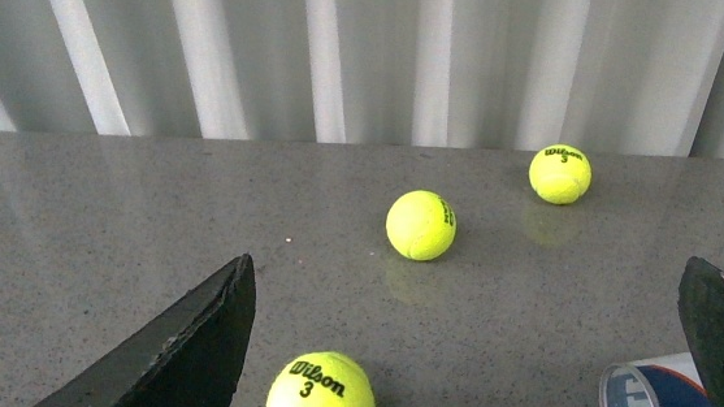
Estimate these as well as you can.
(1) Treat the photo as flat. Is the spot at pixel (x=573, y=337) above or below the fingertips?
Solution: Below.
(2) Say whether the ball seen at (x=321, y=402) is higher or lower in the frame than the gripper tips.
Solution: Lower.
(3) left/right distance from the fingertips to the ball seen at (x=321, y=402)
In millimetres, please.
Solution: 64 millimetres left.
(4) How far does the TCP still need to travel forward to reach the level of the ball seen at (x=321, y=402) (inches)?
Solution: 4.6 inches.
